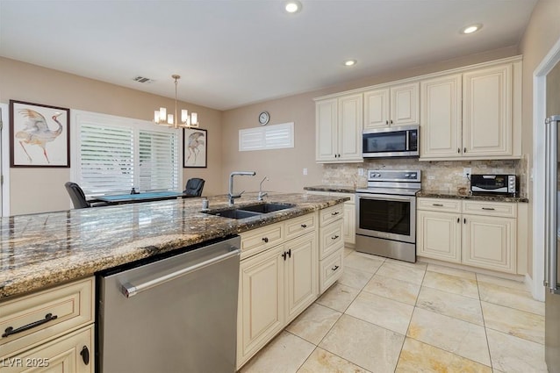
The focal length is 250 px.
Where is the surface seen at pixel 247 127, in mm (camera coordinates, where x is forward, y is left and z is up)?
(5619, 726, 1335)

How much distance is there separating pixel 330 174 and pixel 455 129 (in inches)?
76.7

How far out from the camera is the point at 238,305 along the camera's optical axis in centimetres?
140

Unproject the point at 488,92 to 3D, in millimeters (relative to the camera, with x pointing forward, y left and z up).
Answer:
(2837, -2393, 1077)

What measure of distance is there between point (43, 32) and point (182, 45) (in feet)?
4.63

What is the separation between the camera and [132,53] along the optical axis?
3.13 metres

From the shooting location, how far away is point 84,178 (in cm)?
393

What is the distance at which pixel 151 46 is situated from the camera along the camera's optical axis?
116 inches

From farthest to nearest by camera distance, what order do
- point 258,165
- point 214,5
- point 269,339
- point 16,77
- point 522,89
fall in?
point 258,165, point 16,77, point 522,89, point 214,5, point 269,339

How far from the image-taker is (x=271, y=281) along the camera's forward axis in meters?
1.65

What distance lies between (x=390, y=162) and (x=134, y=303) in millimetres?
3699

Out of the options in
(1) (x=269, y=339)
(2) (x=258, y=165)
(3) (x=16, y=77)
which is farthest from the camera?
(2) (x=258, y=165)

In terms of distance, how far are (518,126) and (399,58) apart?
5.12ft

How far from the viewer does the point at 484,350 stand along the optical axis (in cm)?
166

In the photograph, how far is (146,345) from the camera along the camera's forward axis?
998mm

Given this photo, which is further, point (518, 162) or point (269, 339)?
point (518, 162)

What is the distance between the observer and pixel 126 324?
935mm

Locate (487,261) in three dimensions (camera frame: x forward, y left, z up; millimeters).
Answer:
(2745, -2302, -837)

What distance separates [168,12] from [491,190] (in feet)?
12.7

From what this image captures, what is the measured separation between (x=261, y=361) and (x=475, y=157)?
3.16m

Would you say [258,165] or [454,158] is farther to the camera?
[258,165]

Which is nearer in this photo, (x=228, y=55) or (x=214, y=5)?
(x=214, y=5)

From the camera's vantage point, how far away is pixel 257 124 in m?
5.44
